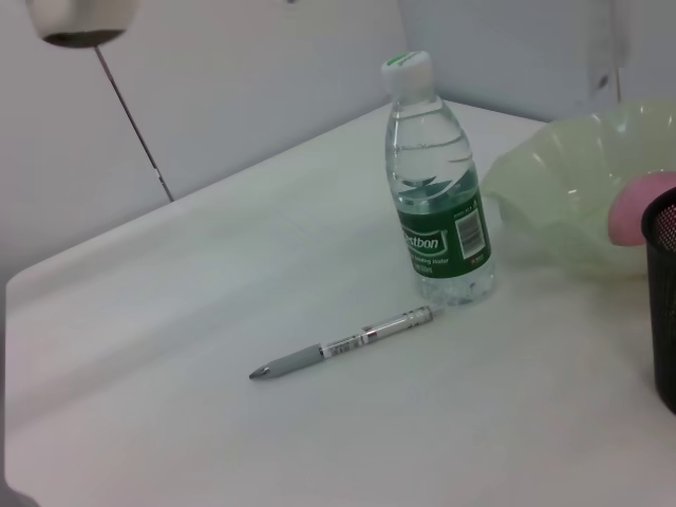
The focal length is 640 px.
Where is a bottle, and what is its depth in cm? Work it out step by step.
Position in the image: (435, 190)
Edges: (402, 56), (464, 302)
Size in pixels = √((464 − 402)² + (302 − 56)²) = 254 px
True size ≈ 17.7 cm
Distance from the camera = focal length × true size / size in pixels = 640 × 17.7 / 254 = 44.6 cm
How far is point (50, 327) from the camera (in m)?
0.629
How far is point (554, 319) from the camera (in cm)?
42.7
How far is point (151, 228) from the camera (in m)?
0.775
